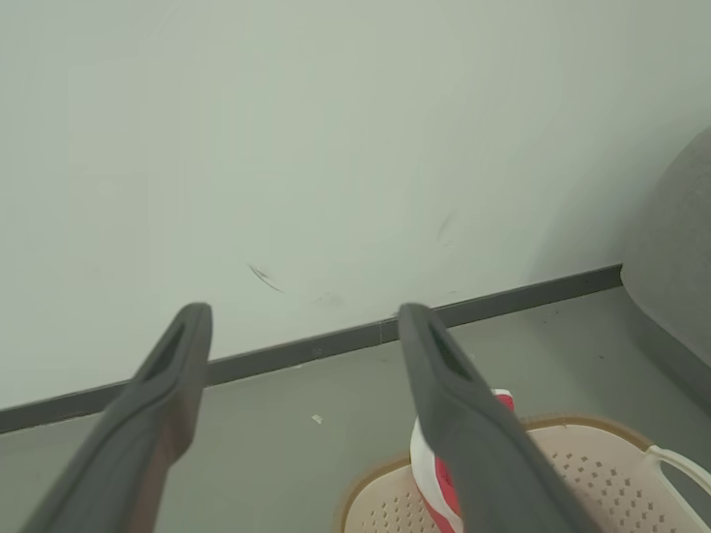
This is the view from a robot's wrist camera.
The segment joining pixel (594, 326) and the basket at (605, 497) has a length of 0.346 m.
In camera coordinates, the basket at (605, 497) has a depth of 0.449 m.
From the camera's viewpoint, the farther of pixel (30, 117) and pixel (271, 346) is pixel (271, 346).
Taking depth into account, pixel (261, 308) and pixel (655, 518) are 0.485 m apart.
Along the optical axis, pixel (261, 308) is offset behind pixel (655, 518) by 0.245 m.
The camera depth at pixel (594, 326) is 0.745 m.
The real-world distance between pixel (222, 355) and pixel (384, 224) is approximately 0.295 m.
Pixel (222, 355) sits 0.663 m from the camera.
